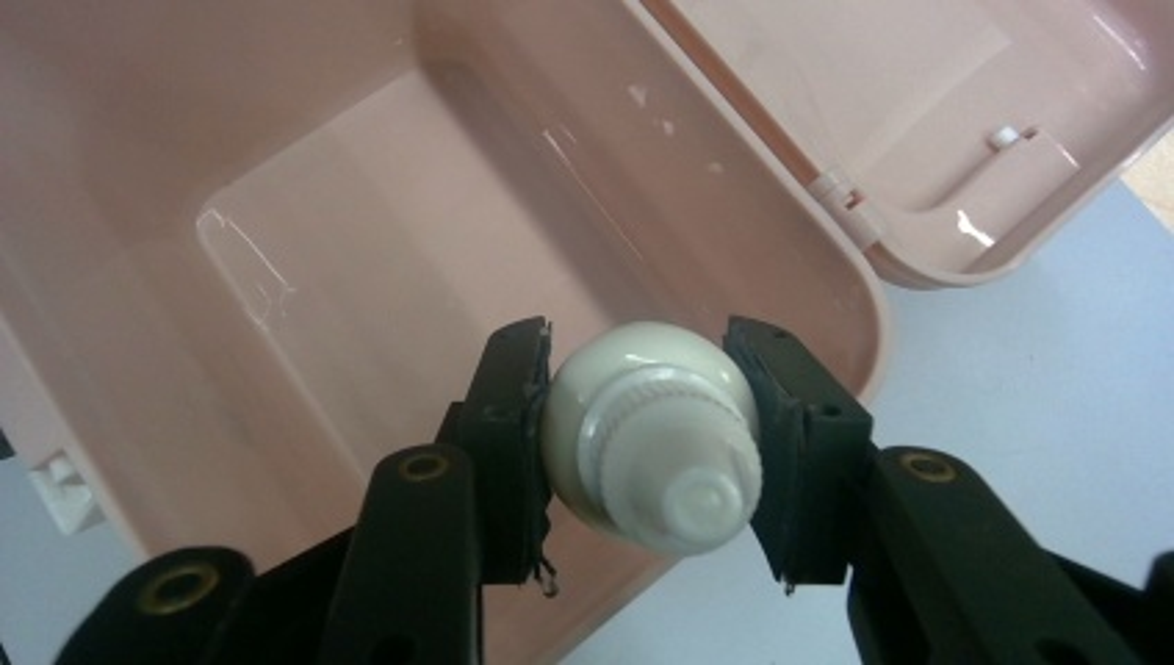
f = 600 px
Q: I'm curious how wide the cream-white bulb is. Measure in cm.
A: 2.8
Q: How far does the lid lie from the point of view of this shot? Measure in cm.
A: 18.3
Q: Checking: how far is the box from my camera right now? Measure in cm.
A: 26.1
